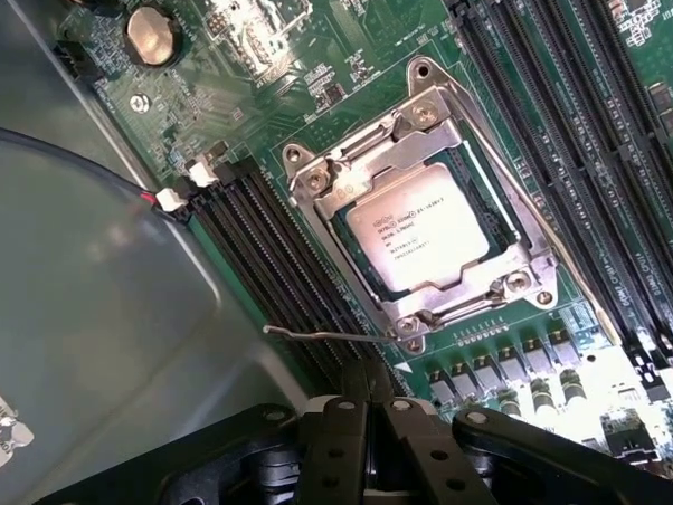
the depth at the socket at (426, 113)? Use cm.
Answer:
15cm
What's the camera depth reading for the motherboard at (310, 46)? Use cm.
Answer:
16cm
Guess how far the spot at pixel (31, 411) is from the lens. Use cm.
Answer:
12cm
